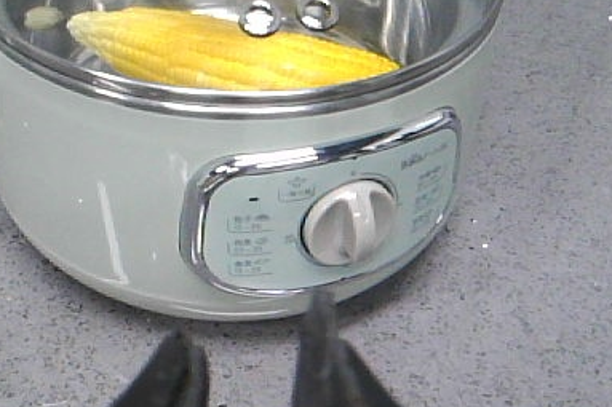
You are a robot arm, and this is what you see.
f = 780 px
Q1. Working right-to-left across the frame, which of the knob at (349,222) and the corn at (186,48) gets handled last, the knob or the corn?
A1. the corn

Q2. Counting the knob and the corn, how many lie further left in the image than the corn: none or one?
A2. none

